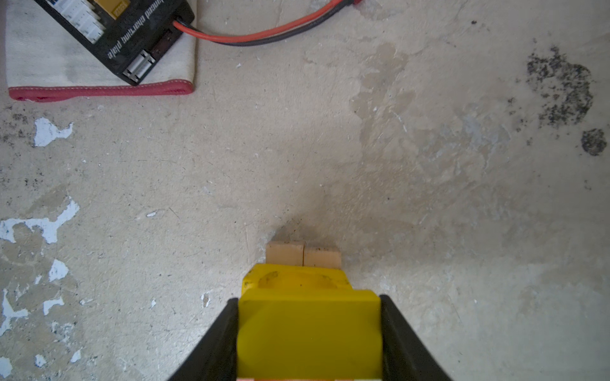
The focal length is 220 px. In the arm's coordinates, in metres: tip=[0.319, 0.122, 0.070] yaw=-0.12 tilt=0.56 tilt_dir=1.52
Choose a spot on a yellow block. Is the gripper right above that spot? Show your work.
Yellow block: pixel (310, 328)
Going straight down, the gripper lands at: (302, 312)
Error right in the image ≈ 0.004 m
Error up in the image ≈ -0.002 m
Image right, in the arm's axes = (cos(yaw), sin(yaw)) = (cos(-0.12), sin(-0.12)) = (0.993, -0.120)
Image up, in the arm's axes = (-sin(yaw), cos(yaw)) = (0.120, 0.993)
Move = error right × image right + error up × image up = 0.004 × (0.993, -0.120) + (-0.002) × (0.120, 0.993) = (0.004, -0.002) m
Target = tip + move = (0.319, 0.122) + (0.004, -0.002) = (0.323, 0.120) m
Distance to move = √(0.004² + (-0.002)²) = 0.004 m
Lined up (within 0.02 m)? 0.004 < 0.02, so yes
